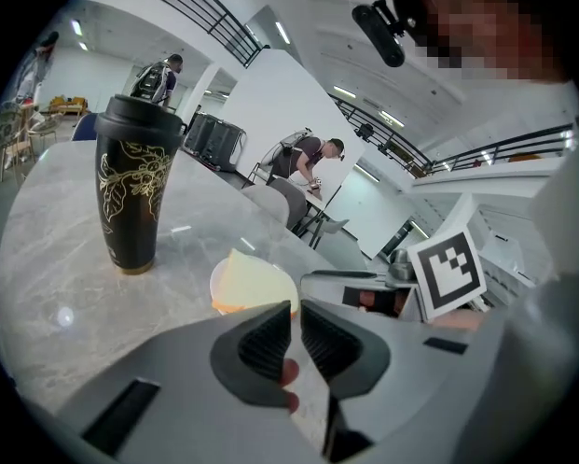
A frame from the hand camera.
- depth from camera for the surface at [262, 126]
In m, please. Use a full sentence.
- The surface at [262, 126] has a depth from the camera of 2.67 metres.
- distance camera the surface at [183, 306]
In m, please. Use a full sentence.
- From the viewpoint of this photo, the surface at [183, 306] is 0.14 metres away.
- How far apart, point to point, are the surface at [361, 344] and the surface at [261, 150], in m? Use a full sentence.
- A string stretched from the surface at [361, 344] to the surface at [261, 150] would measure 3.45 metres.
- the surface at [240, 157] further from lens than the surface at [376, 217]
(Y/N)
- N.
